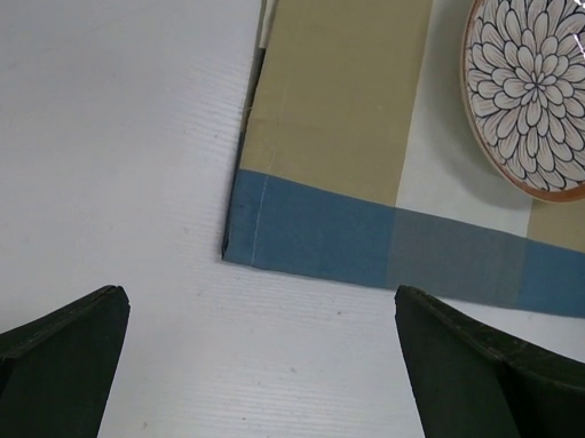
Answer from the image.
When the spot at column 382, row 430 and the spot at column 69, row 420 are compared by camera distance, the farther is the spot at column 382, row 430.
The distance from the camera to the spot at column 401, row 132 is 360 millimeters.
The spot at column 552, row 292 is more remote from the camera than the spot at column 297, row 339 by 81 millimeters.
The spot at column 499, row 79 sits 386 millimeters from the camera.
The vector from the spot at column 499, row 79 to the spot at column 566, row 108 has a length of 77 millimeters.
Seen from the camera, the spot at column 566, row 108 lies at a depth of 411 millimeters.
